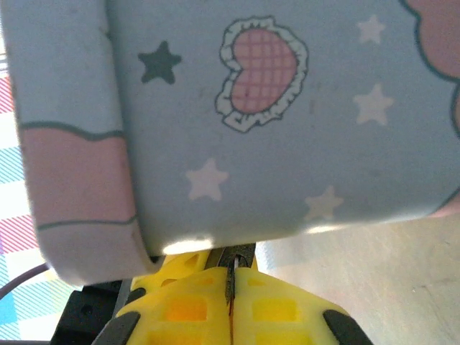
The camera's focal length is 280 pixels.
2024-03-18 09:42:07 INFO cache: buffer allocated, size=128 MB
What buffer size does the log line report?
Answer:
The log line reports a buffer size of 128 MB.
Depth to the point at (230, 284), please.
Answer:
3.0 inches.
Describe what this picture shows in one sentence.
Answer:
A close-up from a gripper's camera shows a blue-grey item patterned with stars, a heart and pink shapes, above yellow gripper fingers and a pale surface with a colourful checked cloth to the left.
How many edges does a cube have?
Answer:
A cube has 12 edges.
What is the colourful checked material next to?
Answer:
It is next to the left side of the blue-grey patterned item.
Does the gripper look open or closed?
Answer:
It looks closed.
